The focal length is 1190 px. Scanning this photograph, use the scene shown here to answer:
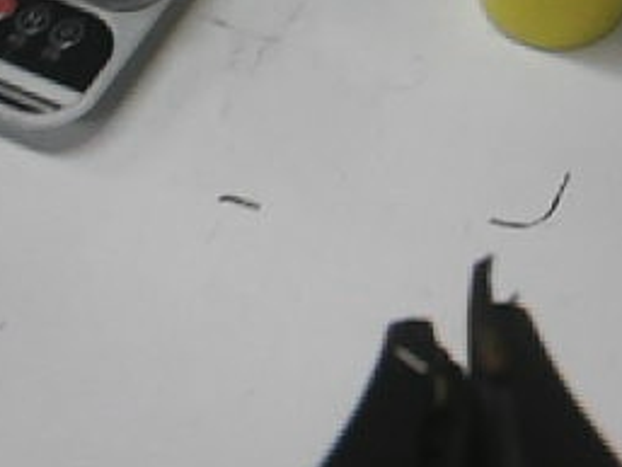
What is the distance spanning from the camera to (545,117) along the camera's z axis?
0.452m

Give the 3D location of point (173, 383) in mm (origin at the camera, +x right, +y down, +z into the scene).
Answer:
(-44, 48, 408)

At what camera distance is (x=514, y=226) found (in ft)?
1.417

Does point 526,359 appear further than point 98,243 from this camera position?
No

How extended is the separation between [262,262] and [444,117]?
90 millimetres

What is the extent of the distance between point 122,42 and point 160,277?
0.090 meters

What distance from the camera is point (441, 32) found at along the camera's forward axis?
1.550 ft

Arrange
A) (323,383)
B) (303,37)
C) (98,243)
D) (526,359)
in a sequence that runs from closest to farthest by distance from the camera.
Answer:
1. (526,359)
2. (323,383)
3. (98,243)
4. (303,37)

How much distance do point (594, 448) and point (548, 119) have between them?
14.79 inches

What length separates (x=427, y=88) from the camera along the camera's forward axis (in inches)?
18.12

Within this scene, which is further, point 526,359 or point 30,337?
point 30,337

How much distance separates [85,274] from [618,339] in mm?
185

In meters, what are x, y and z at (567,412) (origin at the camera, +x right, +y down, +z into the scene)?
(0.020, 0.014, 0.093)

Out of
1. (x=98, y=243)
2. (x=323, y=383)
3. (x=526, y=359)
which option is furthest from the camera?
(x=98, y=243)

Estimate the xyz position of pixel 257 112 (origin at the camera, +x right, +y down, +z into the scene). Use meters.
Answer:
(-0.020, -0.046, 0.456)

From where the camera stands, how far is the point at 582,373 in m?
0.405

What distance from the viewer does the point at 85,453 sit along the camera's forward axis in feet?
1.308

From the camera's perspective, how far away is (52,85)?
1.442 ft

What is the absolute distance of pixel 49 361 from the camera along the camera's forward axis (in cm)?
41.3

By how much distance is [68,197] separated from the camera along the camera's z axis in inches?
17.39

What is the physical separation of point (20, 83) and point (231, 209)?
0.088 m
